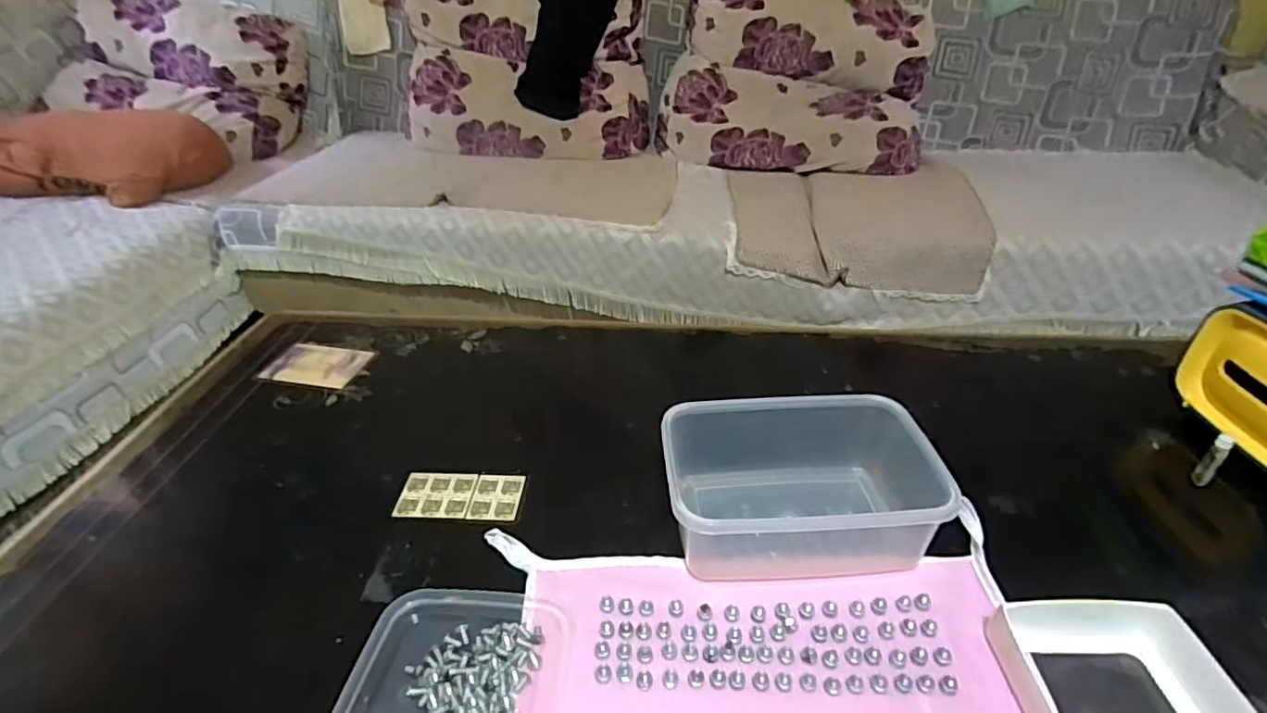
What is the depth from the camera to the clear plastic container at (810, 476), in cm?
59.6
